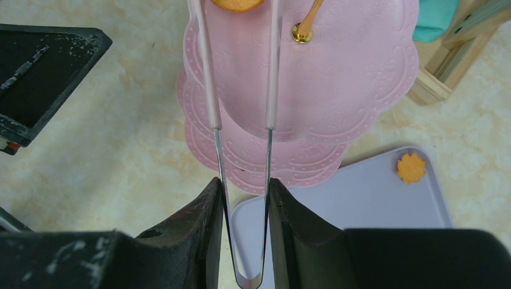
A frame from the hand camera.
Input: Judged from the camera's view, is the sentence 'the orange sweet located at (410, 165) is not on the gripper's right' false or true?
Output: False.
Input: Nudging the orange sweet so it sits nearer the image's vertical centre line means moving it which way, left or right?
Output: Left.
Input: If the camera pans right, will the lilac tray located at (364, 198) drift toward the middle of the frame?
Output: Yes.
